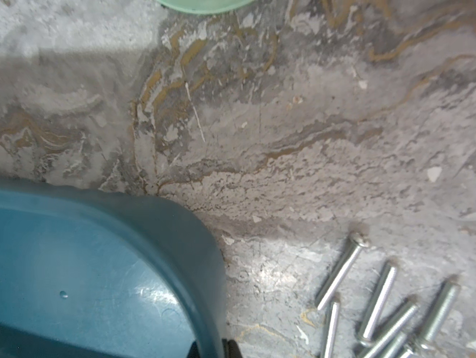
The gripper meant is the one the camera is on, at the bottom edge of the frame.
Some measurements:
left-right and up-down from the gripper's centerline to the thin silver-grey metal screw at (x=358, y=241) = Right 65 mm, up 27 mm
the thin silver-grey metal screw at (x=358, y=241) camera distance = 112 mm
